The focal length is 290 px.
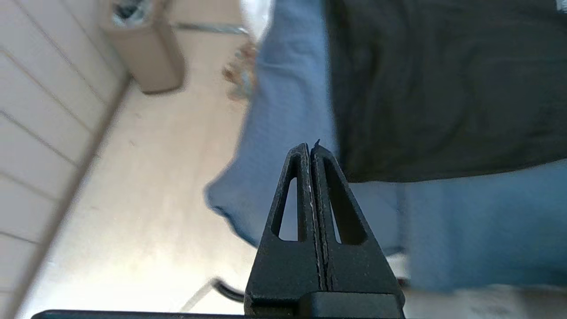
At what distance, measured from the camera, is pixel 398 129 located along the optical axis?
318 mm

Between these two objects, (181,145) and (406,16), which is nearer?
(406,16)

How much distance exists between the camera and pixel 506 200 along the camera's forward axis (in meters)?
0.288

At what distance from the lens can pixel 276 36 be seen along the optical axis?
1.318 ft

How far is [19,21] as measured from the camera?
2.487 ft

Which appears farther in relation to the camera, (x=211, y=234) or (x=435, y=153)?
(x=211, y=234)

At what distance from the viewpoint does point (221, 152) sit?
1046mm

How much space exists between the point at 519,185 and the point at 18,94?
3.548ft

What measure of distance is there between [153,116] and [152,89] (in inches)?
4.84

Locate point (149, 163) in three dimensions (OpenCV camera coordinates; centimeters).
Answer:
(-48.8, 0.0, 104.7)

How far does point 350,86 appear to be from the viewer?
0.338 metres

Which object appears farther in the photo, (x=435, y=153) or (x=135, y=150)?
(x=135, y=150)

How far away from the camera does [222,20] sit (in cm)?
145.3

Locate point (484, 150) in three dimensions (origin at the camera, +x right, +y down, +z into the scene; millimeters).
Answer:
(212, -14, 301)

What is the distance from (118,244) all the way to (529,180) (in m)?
1.002

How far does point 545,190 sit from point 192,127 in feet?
3.441

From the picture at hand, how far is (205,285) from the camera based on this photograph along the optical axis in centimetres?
79.7
